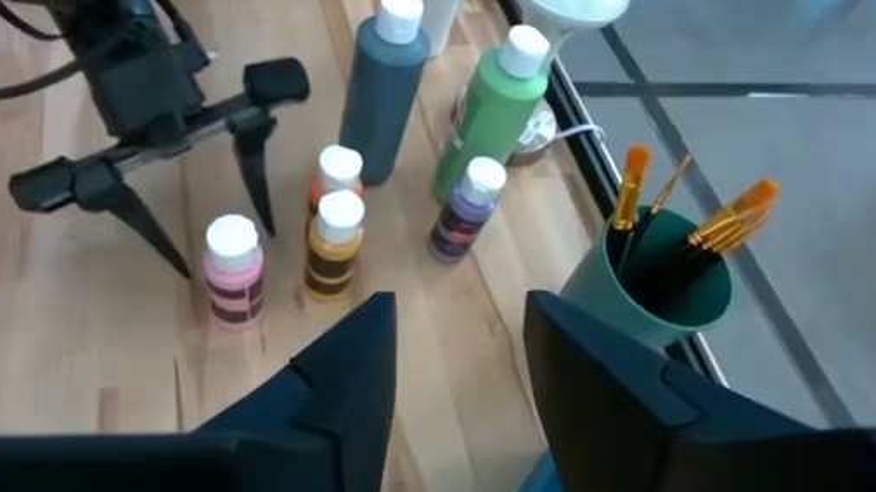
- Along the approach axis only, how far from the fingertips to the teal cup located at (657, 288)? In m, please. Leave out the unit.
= 0.243
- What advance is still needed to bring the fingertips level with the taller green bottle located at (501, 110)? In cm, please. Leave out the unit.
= 28.5
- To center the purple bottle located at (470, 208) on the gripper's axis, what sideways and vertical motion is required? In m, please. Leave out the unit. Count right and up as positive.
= 0.024, -0.070
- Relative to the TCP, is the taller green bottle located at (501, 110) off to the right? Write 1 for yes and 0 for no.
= 1
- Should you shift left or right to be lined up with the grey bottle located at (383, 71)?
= left
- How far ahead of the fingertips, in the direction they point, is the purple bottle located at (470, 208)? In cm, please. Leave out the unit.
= 27.0
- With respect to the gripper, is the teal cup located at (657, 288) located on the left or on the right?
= right
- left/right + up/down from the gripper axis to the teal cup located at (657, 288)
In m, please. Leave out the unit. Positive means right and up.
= 0.149, -0.117
